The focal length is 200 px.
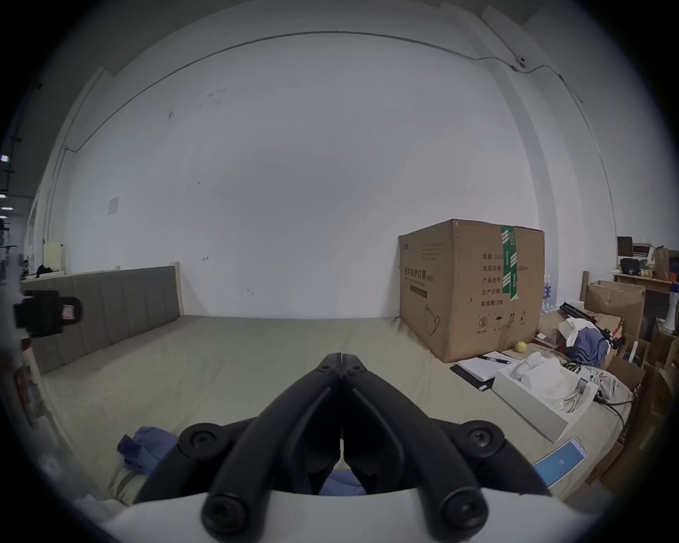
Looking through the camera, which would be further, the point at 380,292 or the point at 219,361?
the point at 380,292

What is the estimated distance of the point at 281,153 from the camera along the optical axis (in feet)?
3.686

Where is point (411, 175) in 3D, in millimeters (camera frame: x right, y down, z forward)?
(466, -621, 1145)

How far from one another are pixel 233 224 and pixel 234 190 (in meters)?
0.228

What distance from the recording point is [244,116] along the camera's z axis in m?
1.087

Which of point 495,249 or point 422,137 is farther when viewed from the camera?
point 422,137

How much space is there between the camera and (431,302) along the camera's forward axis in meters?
0.749

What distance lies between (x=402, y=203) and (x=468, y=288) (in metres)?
0.753

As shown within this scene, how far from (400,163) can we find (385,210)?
0.341 meters

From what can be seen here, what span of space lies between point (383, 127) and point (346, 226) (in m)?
0.759

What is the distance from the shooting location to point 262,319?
1176mm

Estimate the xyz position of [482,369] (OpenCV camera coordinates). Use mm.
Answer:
(458, 312, 486)

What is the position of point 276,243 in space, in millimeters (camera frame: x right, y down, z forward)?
(-378, -172, 1170)

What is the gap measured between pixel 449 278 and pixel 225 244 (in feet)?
4.097

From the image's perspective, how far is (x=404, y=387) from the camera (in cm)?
49.0

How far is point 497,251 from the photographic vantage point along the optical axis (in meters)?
0.571

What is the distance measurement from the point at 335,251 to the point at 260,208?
0.542m

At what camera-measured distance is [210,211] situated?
1141 millimetres

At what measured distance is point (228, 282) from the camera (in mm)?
1182

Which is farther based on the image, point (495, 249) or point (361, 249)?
point (361, 249)

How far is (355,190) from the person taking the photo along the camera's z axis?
1.153m
